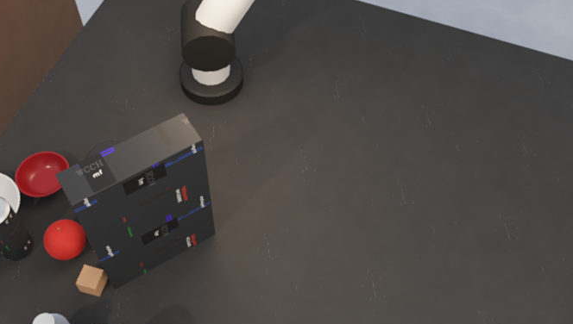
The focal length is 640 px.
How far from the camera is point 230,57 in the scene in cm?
114.9

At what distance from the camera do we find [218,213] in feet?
3.68

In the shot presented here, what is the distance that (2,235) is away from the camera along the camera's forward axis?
980mm

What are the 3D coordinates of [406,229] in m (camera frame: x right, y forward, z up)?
(0.208, 1.119, -0.117)

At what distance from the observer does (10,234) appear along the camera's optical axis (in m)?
0.99

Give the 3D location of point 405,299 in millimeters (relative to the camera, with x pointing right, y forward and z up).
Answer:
(192, 1051, -223)

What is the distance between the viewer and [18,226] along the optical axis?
100.3 cm

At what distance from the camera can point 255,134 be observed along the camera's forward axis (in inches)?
47.84

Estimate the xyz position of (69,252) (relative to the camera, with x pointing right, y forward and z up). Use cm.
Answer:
(-34.9, 102.9, -14.6)

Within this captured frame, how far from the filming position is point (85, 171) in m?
0.83

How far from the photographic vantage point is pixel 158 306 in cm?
102.9

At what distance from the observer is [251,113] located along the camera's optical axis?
1.24m
